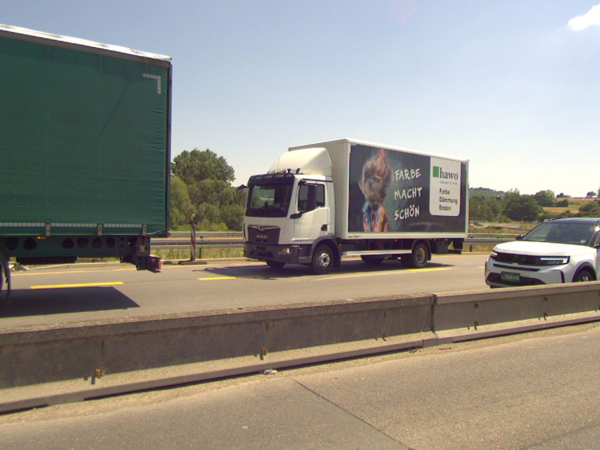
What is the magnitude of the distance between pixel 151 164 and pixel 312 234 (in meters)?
5.74

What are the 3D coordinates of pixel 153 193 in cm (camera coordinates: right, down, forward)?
(-236, -50, 764)

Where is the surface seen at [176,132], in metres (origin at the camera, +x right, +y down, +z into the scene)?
(-2.04, -1.47, 7.82)

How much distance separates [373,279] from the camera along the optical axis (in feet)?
37.2

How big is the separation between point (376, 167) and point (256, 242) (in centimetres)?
406

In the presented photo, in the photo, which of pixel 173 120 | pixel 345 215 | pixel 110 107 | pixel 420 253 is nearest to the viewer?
pixel 110 107

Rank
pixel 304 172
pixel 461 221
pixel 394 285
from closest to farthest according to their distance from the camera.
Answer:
pixel 394 285
pixel 304 172
pixel 461 221

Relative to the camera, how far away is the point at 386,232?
14260mm

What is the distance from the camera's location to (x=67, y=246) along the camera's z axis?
7449mm

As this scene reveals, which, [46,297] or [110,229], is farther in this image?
[46,297]

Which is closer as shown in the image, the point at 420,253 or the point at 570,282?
the point at 570,282

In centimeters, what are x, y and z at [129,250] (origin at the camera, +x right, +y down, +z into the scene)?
(-285, 41, 798)

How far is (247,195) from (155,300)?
5910 mm

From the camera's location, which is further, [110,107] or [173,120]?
[173,120]

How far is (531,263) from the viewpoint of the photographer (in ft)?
30.1

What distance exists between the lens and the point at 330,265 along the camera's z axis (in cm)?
1305

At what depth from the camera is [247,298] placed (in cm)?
847

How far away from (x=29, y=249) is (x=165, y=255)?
6.75ft

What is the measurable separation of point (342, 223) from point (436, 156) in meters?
4.75

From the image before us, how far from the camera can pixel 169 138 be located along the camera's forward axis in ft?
25.7

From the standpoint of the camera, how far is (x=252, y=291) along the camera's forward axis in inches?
366

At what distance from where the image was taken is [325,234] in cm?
1271

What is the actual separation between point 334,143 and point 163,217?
6.78 metres
